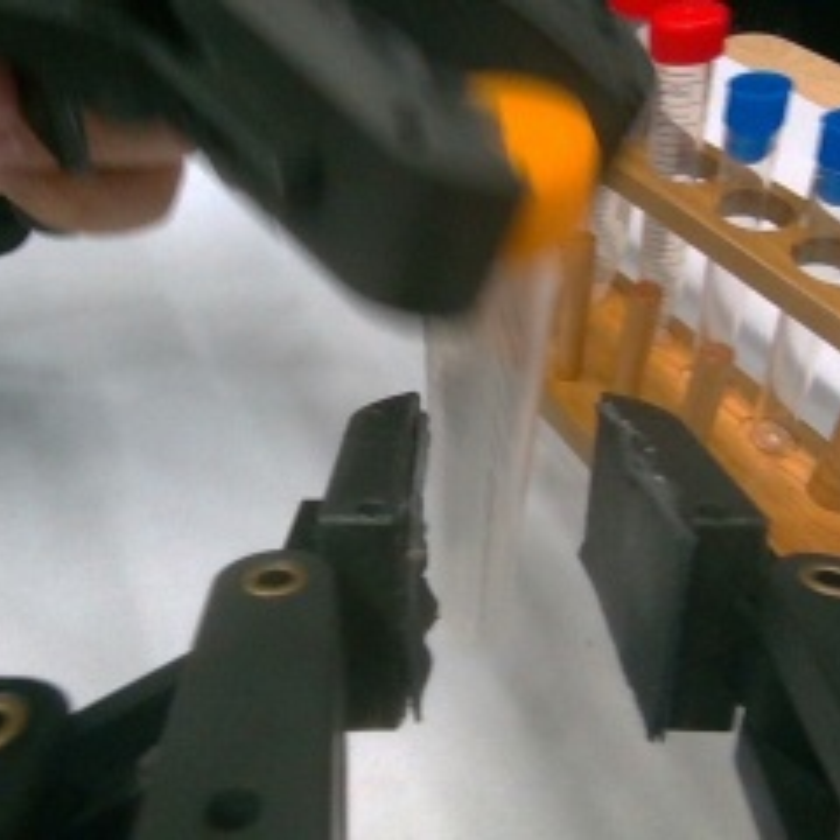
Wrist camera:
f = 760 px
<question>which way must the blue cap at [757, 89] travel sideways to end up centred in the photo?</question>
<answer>left</answer>
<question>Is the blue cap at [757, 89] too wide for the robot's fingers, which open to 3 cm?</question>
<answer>No.</answer>
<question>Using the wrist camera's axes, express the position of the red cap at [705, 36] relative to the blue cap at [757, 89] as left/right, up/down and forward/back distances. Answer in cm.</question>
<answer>left by 1.1, up by 1.7, forward by 0.6</answer>
